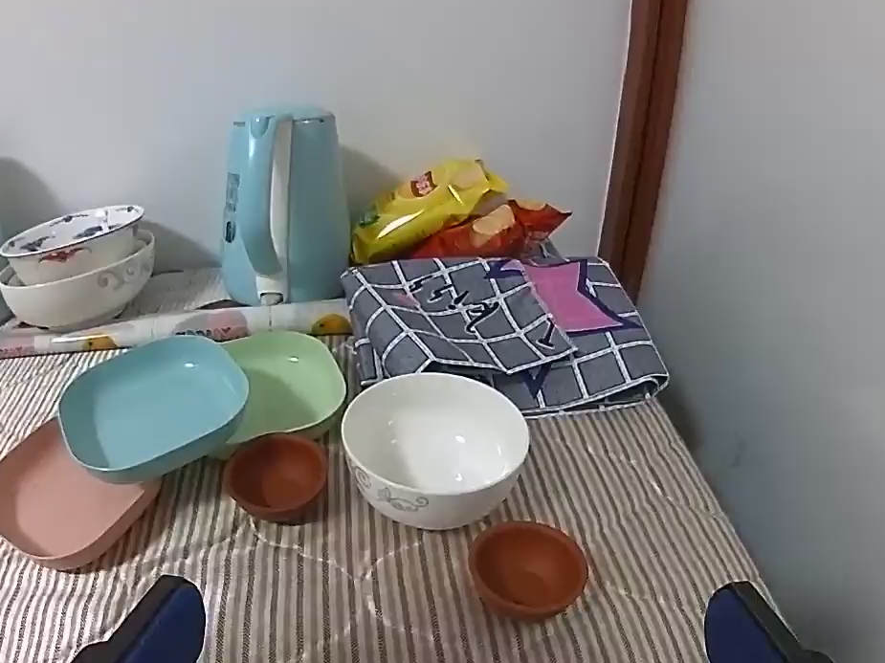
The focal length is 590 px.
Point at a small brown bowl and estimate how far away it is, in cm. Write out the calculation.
Pixel: (528, 563)
Edge pixels: (470, 571), (589, 571)
Size in the image = 589 − 470 = 119 px
True size ≈ 7.2 cm
Depth = focal length × true size ÷ size in the image = 590 × 7.2 ÷ 119 = 35.7 cm
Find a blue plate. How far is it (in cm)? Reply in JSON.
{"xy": [153, 408], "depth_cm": 41.5}
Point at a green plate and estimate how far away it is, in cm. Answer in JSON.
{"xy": [292, 379], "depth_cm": 50.8}
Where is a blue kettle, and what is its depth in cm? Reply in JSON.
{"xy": [282, 202], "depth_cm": 52.6}
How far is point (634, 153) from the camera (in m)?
0.683
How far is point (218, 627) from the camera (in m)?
0.314
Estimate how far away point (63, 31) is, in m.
0.475
